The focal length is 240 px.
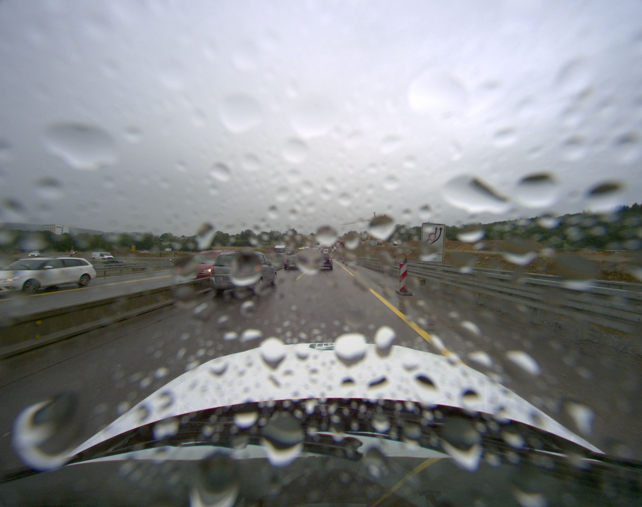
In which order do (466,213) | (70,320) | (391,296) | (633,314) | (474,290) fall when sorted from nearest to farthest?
(633,314) → (70,320) → (474,290) → (391,296) → (466,213)

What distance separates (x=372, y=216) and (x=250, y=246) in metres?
4.63

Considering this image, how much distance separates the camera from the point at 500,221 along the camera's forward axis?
1116 centimetres

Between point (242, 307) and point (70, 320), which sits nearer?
point (70, 320)

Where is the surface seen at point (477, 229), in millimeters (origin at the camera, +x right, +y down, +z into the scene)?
(7397, -1089, 11669)

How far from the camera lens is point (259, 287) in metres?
8.40

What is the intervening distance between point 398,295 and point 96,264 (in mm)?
16032

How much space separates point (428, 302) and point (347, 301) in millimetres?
3255

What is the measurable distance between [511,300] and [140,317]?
915 centimetres

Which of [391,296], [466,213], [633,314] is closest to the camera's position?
[633,314]

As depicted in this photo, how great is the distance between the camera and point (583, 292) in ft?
14.0

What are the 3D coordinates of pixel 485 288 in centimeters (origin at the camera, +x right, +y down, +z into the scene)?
(468, 106, 703)

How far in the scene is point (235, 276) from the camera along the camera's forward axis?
7.92 m

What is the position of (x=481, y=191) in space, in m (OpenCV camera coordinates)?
(7.41, -2.84, 11.39)

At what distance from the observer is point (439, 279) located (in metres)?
9.80

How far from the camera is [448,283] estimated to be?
29.5 feet

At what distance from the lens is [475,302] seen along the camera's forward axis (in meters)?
7.42

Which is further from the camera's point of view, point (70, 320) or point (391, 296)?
point (391, 296)

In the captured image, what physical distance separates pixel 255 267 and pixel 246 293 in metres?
0.92

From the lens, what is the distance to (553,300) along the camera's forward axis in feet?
15.6

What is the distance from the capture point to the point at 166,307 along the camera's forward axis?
7.01 m

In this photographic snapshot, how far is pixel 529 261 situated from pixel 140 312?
20.1 meters

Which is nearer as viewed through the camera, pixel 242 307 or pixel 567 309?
pixel 567 309
